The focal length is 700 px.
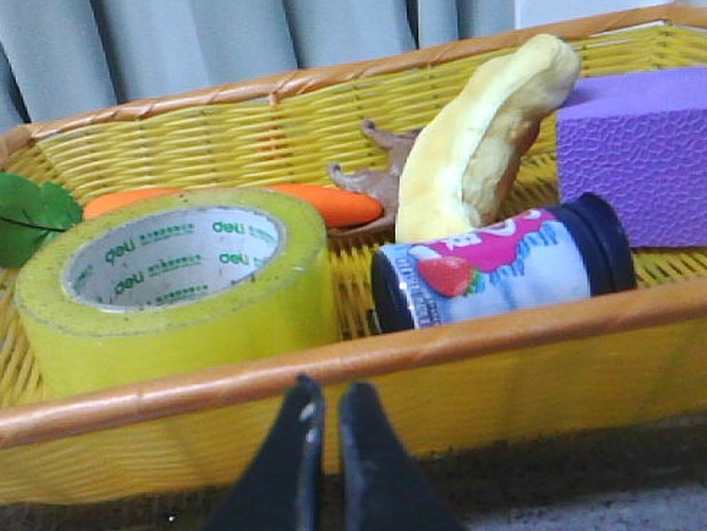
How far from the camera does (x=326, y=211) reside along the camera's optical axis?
0.335 m

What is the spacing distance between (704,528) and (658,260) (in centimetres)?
13.3

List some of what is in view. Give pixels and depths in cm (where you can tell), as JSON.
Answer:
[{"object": "orange carrot", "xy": [347, 208], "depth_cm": 33.8}, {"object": "yellow wicker basket", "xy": [290, 378]}]

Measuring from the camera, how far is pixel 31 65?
22.37 inches

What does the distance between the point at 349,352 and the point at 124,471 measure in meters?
0.077

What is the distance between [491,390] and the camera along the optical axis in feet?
0.600

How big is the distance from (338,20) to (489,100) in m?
0.325

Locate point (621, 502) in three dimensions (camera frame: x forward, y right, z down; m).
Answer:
(0.206, 0.075, 0.066)

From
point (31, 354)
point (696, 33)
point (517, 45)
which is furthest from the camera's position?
point (517, 45)

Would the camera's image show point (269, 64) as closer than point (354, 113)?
No

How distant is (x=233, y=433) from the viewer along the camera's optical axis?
0.180 meters

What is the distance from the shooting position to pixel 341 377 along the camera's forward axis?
16.3cm

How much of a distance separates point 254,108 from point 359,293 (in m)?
0.149

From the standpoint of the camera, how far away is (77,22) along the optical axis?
56.4cm

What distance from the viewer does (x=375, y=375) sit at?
16.5 centimetres

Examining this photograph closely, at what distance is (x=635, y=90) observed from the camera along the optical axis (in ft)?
1.001

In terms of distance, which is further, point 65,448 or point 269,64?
point 269,64

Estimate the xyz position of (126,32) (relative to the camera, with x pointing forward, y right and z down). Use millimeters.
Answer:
(589, -193, -198)
